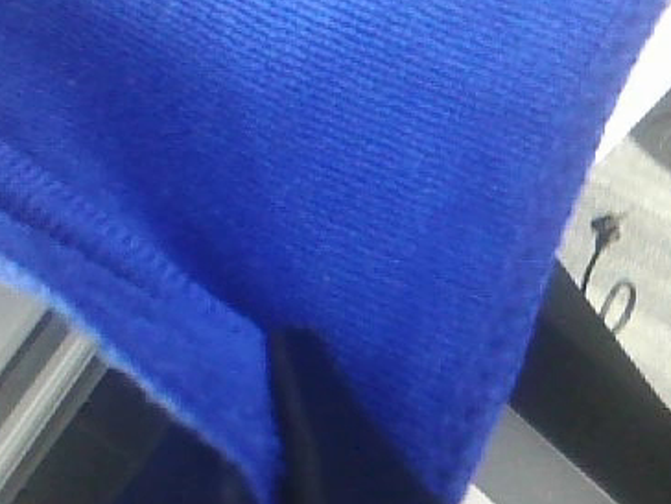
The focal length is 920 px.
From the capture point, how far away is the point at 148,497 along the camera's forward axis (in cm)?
8.1

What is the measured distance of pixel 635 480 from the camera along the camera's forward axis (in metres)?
0.255

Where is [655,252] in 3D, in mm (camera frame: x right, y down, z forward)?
(488, -3, 1480)

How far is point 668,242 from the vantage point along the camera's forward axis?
1453mm

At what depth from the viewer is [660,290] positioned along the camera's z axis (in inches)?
61.38

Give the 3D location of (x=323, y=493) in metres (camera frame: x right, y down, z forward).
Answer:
(-0.001, 0.021, 0.083)

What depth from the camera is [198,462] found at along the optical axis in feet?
0.285

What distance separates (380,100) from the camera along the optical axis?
118mm

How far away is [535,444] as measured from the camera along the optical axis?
26.2cm

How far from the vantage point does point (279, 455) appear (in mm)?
92

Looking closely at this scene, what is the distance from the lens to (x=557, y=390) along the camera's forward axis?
266 mm

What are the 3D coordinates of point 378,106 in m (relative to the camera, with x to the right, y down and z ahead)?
(0.006, -0.019, 0.118)
